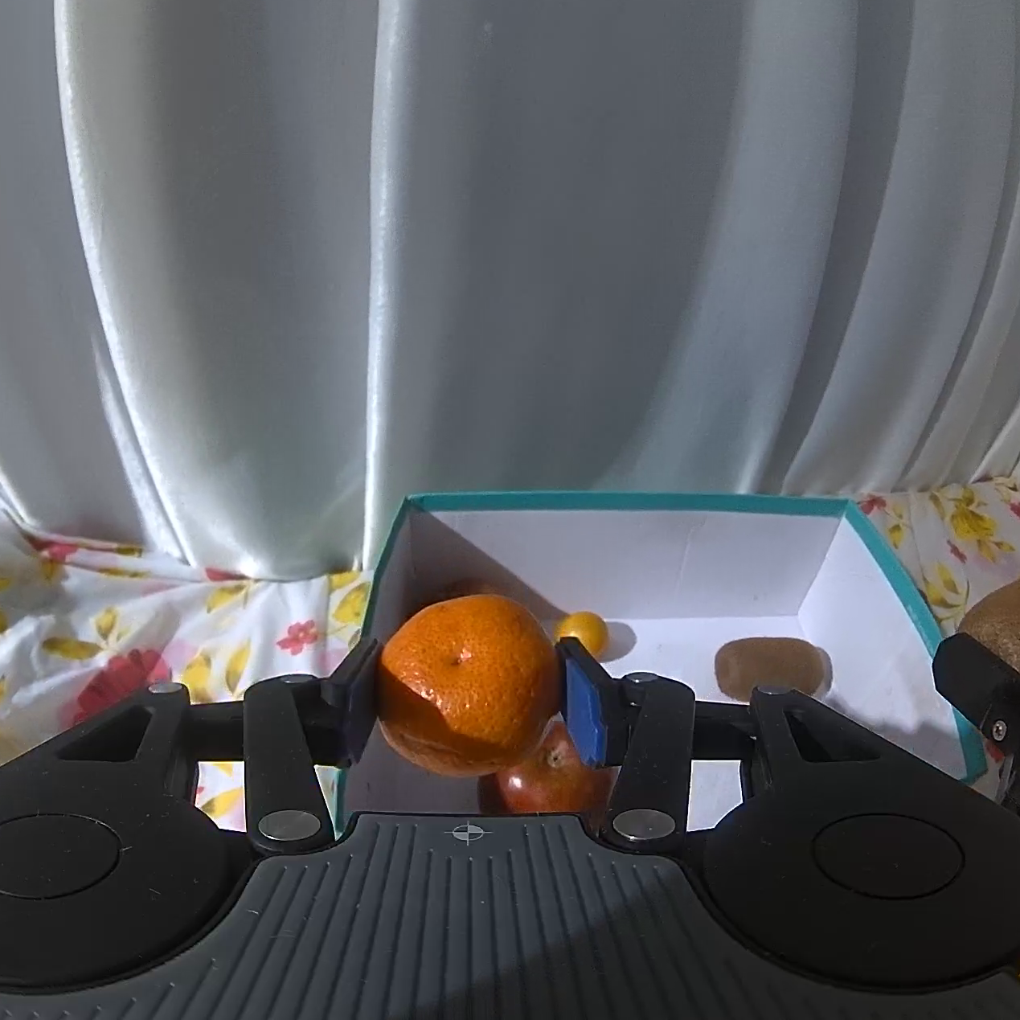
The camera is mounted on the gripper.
Query: Tell me which of the kiwi and the red fruit is more distant from the lens.
Result: kiwi
Query: Checking: how far is the red fruit at (549,784) from the pale curtain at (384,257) (cm)? Just the number.
Result: 27.0
Query: Hey, how wide's the mandarin (cm)? Just the number.
Result: 3.9
Query: How far into the scene is the teal-rimmed box, counting from the camera (cm)? Just the number.
Result: 34.4
Query: please estimate depth for the pale curtain
Measure in cm. Just the number.
Result: 28.6
